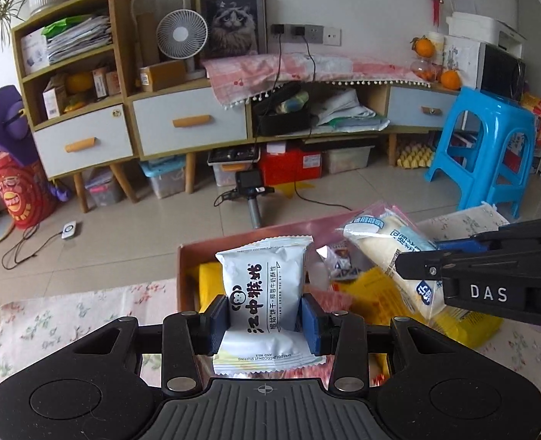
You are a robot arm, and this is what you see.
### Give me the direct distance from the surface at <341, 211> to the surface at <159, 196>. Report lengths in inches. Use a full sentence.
Going straight from the surface at <341, 211> to the surface at <159, 196> covers 26.4 in.

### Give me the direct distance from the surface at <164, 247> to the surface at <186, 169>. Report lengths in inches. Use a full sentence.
Going straight from the surface at <164, 247> to the surface at <186, 169> covers 12.4 in.

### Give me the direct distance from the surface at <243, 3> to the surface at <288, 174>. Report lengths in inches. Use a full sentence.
Going straight from the surface at <243, 3> to the surface at <288, 174> covers 28.0 in.

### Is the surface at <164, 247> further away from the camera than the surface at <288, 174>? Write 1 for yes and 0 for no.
0

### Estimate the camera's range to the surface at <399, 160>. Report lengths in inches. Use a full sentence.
The estimated depth of the surface at <399, 160> from the camera is 46.4 in.

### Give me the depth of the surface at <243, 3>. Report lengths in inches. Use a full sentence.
Along the camera's viewing axis, the surface at <243, 3> is 34.0 in out.

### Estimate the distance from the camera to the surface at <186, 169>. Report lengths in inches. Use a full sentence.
Looking through the camera, the surface at <186, 169> is about 39.4 in away.

